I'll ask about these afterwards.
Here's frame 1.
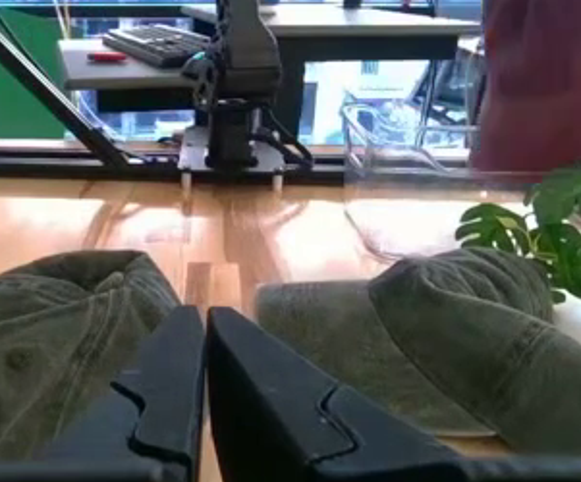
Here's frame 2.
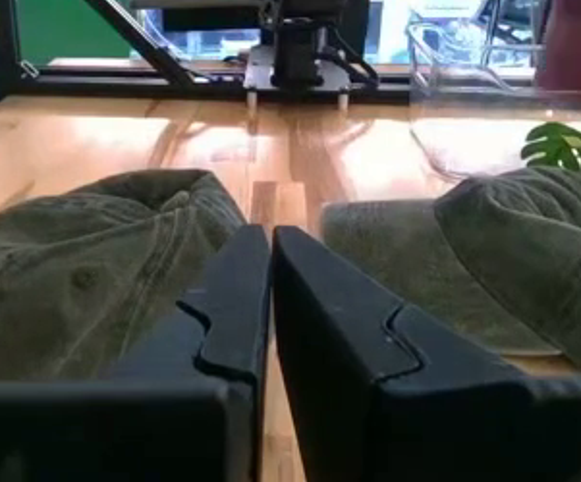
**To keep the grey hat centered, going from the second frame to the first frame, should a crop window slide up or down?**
Down.

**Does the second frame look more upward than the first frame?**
No.

